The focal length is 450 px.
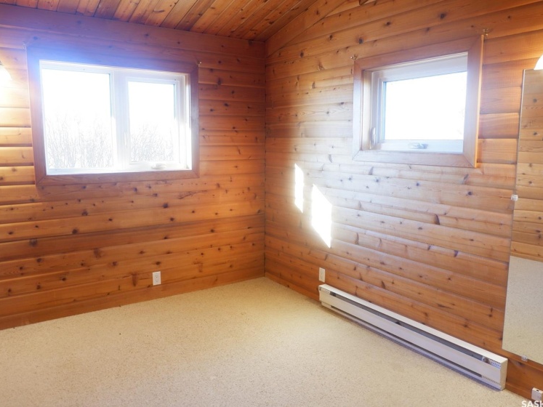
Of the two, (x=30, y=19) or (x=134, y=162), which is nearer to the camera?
(x=30, y=19)

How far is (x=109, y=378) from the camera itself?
8.44 ft

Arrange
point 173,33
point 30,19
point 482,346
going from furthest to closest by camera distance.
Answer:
point 173,33
point 30,19
point 482,346

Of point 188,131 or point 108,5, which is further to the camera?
point 188,131

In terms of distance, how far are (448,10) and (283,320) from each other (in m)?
2.34

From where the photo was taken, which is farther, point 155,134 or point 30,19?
point 155,134

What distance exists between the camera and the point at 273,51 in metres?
4.02

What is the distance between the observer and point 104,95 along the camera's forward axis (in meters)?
3.46

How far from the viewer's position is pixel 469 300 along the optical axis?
2.60m

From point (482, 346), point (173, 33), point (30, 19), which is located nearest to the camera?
point (482, 346)

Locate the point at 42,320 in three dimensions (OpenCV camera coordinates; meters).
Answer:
(-1.70, 0.87, 3.32)

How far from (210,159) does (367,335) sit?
1962 mm

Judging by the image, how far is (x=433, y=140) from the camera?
2882 millimetres

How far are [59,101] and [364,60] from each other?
2236mm

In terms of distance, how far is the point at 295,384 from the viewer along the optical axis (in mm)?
2508

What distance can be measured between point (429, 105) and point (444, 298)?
48.6 inches

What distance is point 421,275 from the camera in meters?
2.87

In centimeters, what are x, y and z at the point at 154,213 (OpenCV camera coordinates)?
(-97, 8, 370)

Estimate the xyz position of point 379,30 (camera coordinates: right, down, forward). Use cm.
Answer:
(73, -117, 301)

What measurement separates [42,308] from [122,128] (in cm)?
149

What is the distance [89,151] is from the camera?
135 inches

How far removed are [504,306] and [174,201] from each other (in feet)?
8.40

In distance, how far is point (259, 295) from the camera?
153 inches
